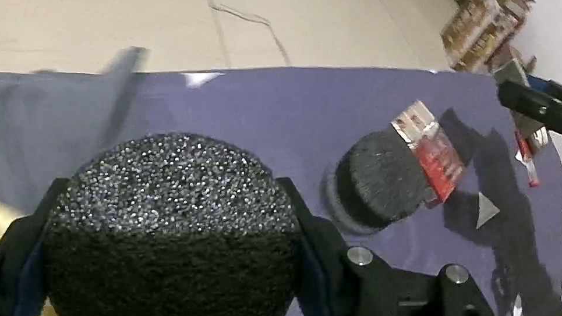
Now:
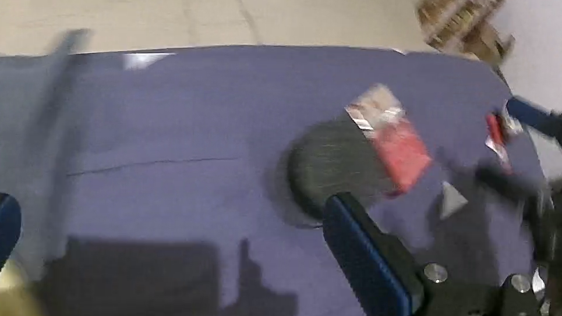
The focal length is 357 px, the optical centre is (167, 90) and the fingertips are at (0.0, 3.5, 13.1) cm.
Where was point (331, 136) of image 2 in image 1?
[379, 147]
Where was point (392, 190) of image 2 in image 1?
[433, 199]
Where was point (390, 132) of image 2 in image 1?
[430, 144]
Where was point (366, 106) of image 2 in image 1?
[407, 120]
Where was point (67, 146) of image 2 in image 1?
[128, 159]
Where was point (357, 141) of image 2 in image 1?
[402, 151]
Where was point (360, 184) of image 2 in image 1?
[405, 192]
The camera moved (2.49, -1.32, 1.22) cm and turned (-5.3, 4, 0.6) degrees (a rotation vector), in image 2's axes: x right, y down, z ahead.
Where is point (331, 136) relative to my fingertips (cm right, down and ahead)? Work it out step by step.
In image 1: (379, 147)
Lens distortion: too large to triangulate
Estimated depth ≈ 21.6 cm
Right of the camera ≈ 10.8 cm
Down from the camera ≈ 3.0 cm
From the fingertips = (right, down, depth) - fingertips = (10.8, 3.0, 21.6) - (0.0, 3.5, 13.1) = (10.8, -0.5, 8.5) cm
Between the fingers? no
